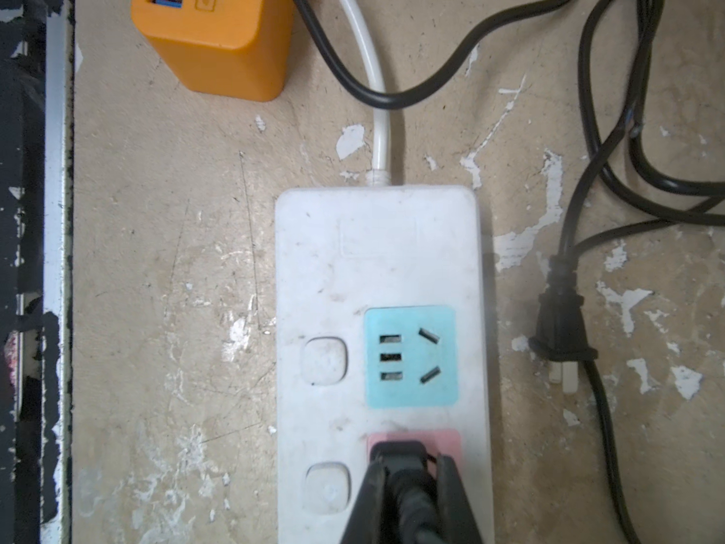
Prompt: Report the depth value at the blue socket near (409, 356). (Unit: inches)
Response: Around 4.6 inches.

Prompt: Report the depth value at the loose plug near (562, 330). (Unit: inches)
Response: Around 5.1 inches.

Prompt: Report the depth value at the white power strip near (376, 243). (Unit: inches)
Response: Around 4.8 inches.

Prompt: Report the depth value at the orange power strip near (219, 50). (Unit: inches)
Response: Around 5.0 inches.

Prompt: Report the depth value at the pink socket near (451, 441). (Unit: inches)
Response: Around 4.5 inches.

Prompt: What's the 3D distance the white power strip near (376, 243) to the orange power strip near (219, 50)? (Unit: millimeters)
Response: It comes to 94 millimeters.

